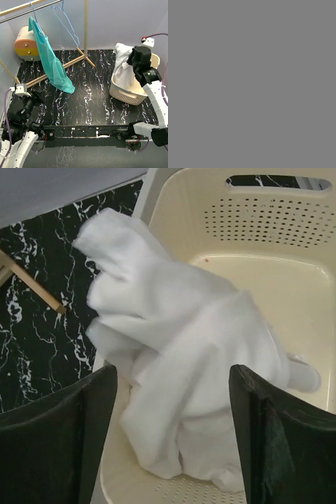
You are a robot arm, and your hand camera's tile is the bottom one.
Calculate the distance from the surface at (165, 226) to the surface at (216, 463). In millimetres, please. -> Looks like 269mm.
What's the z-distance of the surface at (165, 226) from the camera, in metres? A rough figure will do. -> Maybe 0.33m.
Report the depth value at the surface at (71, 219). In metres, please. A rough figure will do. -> That's 0.52m.
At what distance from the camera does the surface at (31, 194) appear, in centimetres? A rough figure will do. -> 52cm or so.
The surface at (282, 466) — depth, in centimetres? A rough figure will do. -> About 7cm from the camera.
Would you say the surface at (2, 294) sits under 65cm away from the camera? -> yep
